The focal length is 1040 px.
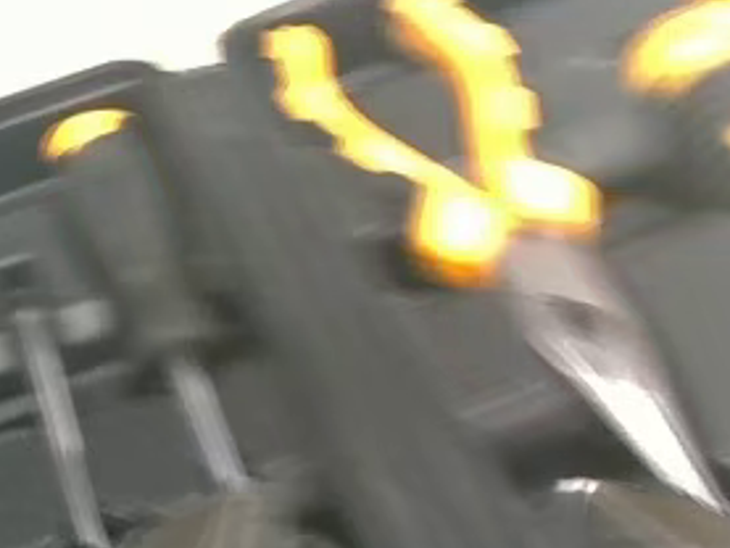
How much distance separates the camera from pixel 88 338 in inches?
8.33

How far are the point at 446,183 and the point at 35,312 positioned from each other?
0.091m

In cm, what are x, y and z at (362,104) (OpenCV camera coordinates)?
(-0.1, -3.9, 25.1)

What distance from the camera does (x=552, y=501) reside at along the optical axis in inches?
6.71

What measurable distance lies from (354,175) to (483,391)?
0.214 ft

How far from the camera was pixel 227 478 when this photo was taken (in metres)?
0.182

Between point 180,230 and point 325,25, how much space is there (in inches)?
2.96

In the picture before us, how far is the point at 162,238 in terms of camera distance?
221 millimetres

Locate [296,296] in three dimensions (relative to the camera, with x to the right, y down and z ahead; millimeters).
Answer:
(-14, 5, 202)

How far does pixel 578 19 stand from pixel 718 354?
4.21 inches

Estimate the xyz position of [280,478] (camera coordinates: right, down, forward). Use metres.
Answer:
(-0.015, 0.036, 0.181)

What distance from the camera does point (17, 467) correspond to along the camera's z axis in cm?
19.1

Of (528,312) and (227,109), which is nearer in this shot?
(528,312)

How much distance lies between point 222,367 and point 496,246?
0.198 ft

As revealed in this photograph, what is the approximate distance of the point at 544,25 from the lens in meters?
0.260

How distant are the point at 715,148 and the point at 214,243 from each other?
0.107m

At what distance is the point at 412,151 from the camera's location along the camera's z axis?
0.767 feet

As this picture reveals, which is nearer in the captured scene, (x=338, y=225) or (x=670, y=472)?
(x=670, y=472)

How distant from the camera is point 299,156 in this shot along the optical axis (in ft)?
0.770

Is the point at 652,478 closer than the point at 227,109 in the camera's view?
Yes

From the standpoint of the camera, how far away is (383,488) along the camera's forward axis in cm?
17.0
